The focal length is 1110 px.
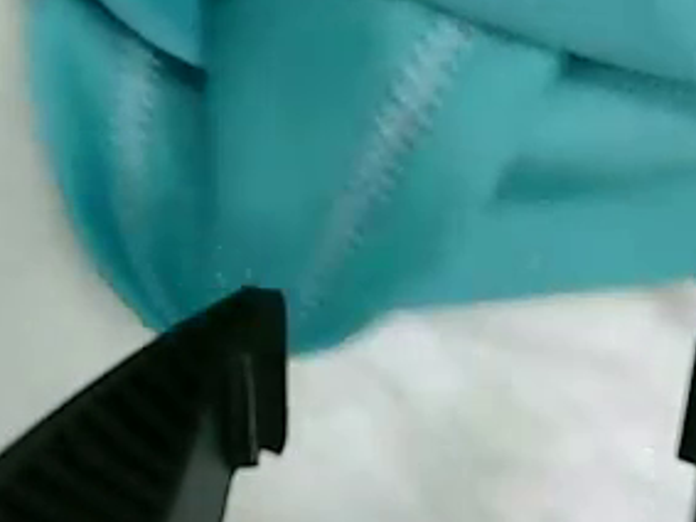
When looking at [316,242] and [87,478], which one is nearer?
[87,478]

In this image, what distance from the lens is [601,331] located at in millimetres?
184

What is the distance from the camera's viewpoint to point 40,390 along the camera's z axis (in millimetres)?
196

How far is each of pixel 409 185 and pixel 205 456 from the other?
2.56 inches

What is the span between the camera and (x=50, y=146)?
0.173 metres

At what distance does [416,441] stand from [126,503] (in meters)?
0.103

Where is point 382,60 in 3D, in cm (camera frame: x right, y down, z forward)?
(0.5, -2.9, 15.6)

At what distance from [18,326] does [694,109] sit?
4.55 inches

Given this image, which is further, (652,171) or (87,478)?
(652,171)

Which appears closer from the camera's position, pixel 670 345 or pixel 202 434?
pixel 202 434

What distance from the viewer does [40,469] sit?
101mm

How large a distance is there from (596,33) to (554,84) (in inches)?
0.49

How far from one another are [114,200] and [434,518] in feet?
0.264

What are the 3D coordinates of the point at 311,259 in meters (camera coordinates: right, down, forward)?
(-0.006, 0.000, 0.171)

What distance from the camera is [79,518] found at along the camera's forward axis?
0.316ft

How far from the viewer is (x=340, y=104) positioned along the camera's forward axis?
160 mm

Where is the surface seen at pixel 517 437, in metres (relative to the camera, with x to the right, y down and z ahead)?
(0.029, 0.030, 0.194)

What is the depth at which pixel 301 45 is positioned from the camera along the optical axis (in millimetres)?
159

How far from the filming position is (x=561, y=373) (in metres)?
0.188

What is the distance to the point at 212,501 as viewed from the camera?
114mm

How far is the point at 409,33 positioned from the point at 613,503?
3.70 inches
